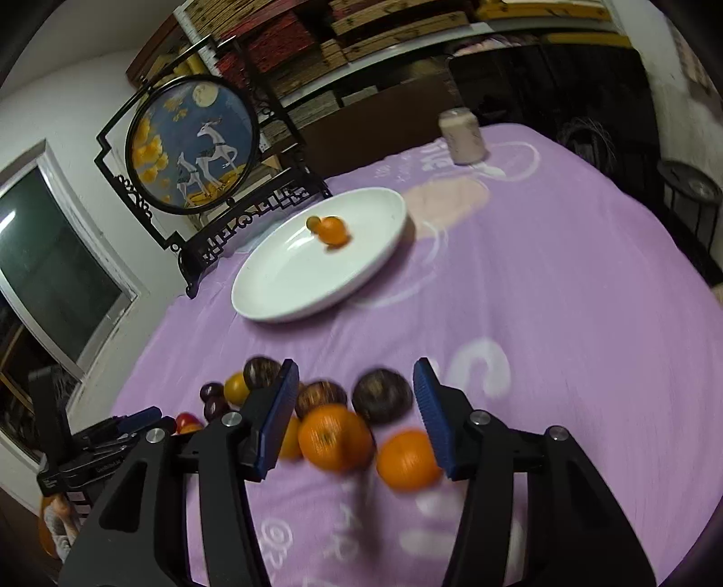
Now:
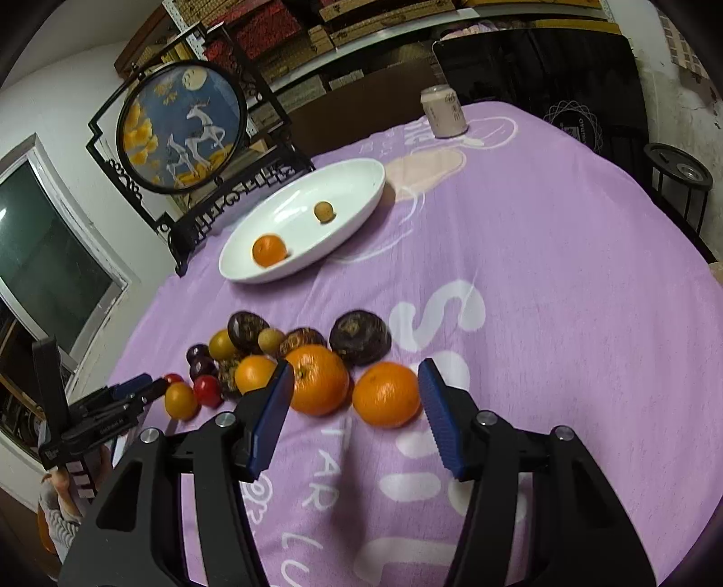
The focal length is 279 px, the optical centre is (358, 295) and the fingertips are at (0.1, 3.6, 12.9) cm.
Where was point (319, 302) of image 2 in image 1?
[338, 350]
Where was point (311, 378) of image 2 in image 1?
[333, 439]
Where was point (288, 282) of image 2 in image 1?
[305, 324]
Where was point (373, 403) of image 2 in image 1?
[396, 467]
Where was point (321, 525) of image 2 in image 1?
[341, 572]
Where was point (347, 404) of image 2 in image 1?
[370, 464]
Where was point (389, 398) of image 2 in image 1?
[412, 464]
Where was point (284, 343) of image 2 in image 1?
[304, 396]
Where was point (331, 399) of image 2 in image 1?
[353, 458]
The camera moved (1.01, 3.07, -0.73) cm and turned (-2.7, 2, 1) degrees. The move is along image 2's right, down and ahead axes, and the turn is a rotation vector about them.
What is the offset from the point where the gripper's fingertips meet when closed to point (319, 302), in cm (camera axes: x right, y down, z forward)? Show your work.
Same point in image 1: (338, 350)
Lens distortion: small
Corrected for the turn = (338, 350) rotated by (2.7, -2, -1) degrees = (329, 337)
Shift in y = 337 − 302 = 35 px
Pixels from centre = 337 − 295 = 42 px
Depth = (focal length × move down − pixels from centre × move ahead) ÷ shift = (279 × 3.07 − 42 × (-0.73)) ÷ 35 = (856.53 − (-30.66)) ÷ 35 = 887.19 ÷ 35 = 25.3 cm
Right of the camera = (x − centre x) × depth ÷ focal length = (319 − 358) × 25.3 ÷ 279 = -3.5 cm
Down from the camera = (y − centre y) × depth ÷ focal length = (302 − 295) × 25.3 ÷ 279 = 0.6 cm
From the fingertips = (right, down, depth) − fingertips = (-3.5, 0.6, 25.3) − (0.1, 3.6, 12.9) = (-3.6, -3.0, 12.4) cm
Is that point where the fingertips would close? no
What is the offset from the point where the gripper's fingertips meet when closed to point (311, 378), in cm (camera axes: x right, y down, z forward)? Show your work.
Same point in image 1: (333, 439)
Lens distortion: too large to triangulate
Estimated depth ≈ 15.6 cm
Right of the camera ≈ -2.7 cm
Down from the camera ≈ 4.8 cm
From the fingertips = (right, down, depth) − fingertips = (-2.7, 4.8, 15.6) − (0.1, 3.6, 12.9) = (-2.8, 1.2, 2.7) cm
Is that point where the fingertips would close? no
